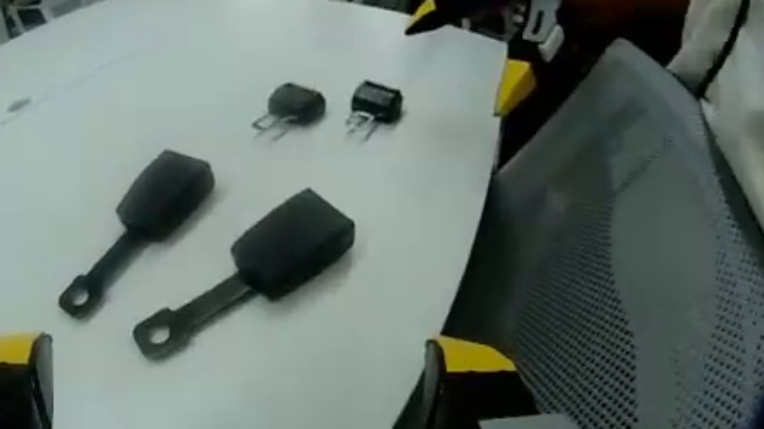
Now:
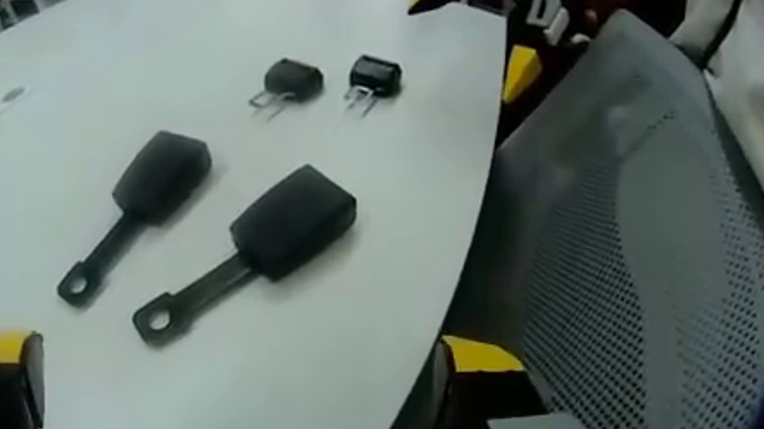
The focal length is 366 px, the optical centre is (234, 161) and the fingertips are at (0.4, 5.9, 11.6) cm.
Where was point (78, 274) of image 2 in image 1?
[80, 287]
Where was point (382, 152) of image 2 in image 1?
[381, 177]
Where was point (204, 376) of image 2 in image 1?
[202, 389]
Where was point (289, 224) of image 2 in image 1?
[289, 246]
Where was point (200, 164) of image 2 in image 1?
[203, 184]
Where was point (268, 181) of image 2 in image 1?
[269, 203]
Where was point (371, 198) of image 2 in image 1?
[369, 222]
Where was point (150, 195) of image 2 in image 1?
[154, 212]
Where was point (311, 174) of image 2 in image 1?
[311, 198]
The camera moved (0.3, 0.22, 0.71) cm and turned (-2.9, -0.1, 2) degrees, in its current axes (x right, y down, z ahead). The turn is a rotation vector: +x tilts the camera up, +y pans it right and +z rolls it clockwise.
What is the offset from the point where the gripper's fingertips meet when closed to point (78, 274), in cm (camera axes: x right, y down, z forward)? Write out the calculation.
Match in image 1: (80, 287)
Lens distortion: too large to triangulate
Depth ~ 22.6 cm
Right of the camera ~ -10.7 cm
Down from the camera ~ 7.7 cm
From the fingertips = (right, down, depth) - fingertips = (-10.7, 7.7, 22.6) - (0.4, 5.9, 11.6) = (-11.1, 1.8, 11.0) cm
Would the fingertips close on that exact spot? no
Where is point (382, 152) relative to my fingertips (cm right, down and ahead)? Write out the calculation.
Match in image 1: (381, 177)
Lens distortion: small
Corrected for the turn = (381, 177) rotated by (2.9, 0.1, -2) degrees = (382, 153)
Shift in y = 153 - 152 = 1 px, too small to triangulate
Depth ~ 29.9 cm
Right of the camera ~ 12.8 cm
Down from the camera ~ -0.8 cm
From the fingertips = (right, down, depth) - fingertips = (12.8, -0.8, 29.9) - (0.4, 5.9, 11.6) = (12.4, -6.7, 18.3) cm
Would the fingertips close on that exact spot? no
